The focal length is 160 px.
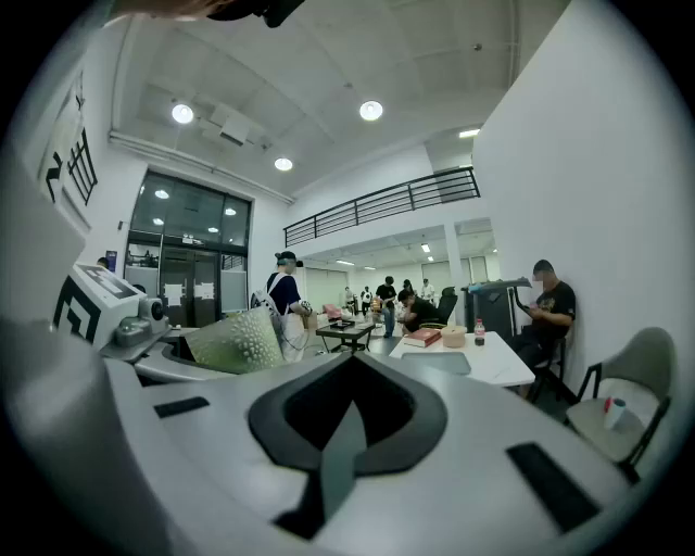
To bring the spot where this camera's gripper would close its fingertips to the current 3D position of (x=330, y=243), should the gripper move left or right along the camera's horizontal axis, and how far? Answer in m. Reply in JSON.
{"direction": "left", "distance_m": 0.612}

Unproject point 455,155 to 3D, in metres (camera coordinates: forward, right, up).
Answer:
(4.219, 3.485, 3.958)

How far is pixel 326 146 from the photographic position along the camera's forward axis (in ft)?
14.980

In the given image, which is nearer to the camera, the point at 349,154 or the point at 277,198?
the point at 349,154

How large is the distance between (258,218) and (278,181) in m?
1.782

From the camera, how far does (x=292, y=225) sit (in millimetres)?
5712

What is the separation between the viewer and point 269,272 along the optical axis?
5350 millimetres

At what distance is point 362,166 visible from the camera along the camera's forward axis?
457.3 centimetres

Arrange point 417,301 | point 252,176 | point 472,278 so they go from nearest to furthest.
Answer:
1. point 417,301
2. point 252,176
3. point 472,278

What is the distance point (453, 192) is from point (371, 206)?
207.5cm

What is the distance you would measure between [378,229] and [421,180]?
166.9 centimetres

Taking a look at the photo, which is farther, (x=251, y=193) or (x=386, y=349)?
(x=251, y=193)

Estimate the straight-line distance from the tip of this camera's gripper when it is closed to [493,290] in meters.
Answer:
2.038

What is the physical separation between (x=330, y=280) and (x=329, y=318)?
70.63 inches

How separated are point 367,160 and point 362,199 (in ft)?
4.490

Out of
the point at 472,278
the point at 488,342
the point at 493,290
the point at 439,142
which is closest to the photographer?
the point at 488,342

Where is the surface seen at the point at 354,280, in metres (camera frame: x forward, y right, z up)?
(7.588, 0.138, -0.331)

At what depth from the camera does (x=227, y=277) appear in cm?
437.9

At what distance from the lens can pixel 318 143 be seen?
14.581ft

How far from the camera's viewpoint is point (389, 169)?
409.8cm

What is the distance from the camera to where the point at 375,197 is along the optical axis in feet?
13.888

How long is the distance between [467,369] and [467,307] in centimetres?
218.6

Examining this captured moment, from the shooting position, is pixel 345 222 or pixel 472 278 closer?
pixel 345 222

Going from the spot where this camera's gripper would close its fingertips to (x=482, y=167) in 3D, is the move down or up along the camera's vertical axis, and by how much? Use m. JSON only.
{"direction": "up", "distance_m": 2.054}

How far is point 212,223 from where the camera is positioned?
4113mm

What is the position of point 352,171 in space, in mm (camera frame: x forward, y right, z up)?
(4731, 24, 3292)

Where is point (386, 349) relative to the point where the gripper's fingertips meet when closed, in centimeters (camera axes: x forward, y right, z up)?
(282.9, 66.8, -140.0)
